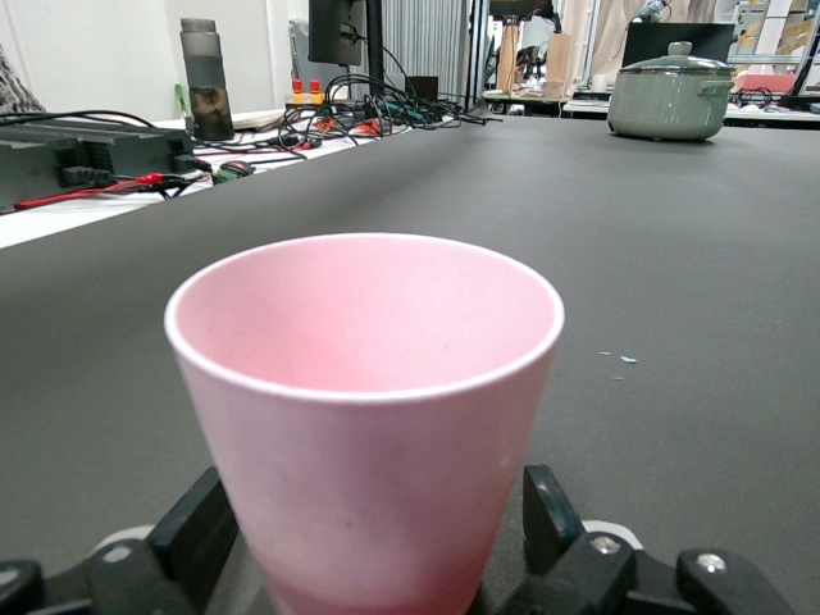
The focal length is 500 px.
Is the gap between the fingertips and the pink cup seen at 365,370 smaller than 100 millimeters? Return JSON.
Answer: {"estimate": true}
